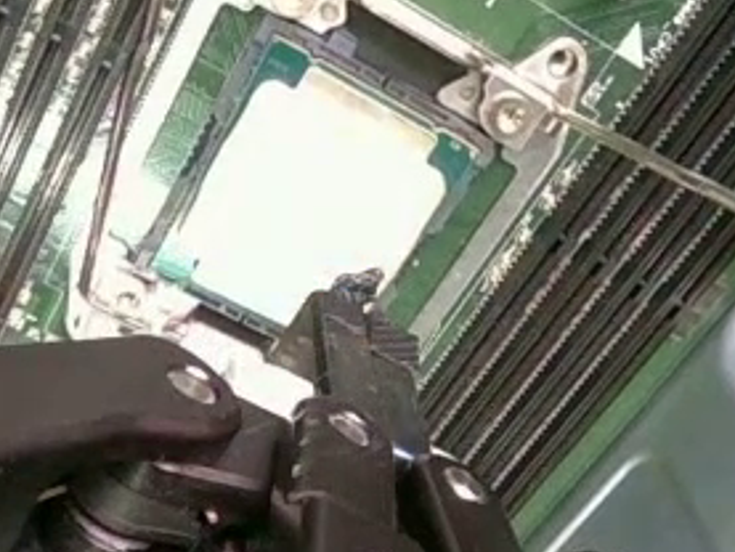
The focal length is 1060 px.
From the look of it, point (279, 102) is 19.9cm from the camera.
The depth of point (513, 319) is 22.7cm.
The z-distance from the camera to point (49, 319) is 22.2cm.
Looking through the camera, point (396, 372) is about 15.8cm away.
The camera's distance to point (723, 526) is greater than its distance to point (11, 537) by 10.6cm.
Relative to the camera, point (261, 550) sits at a depth of 11.1cm.
Between point (396, 372) and point (49, 319), the distance is 9.7cm.
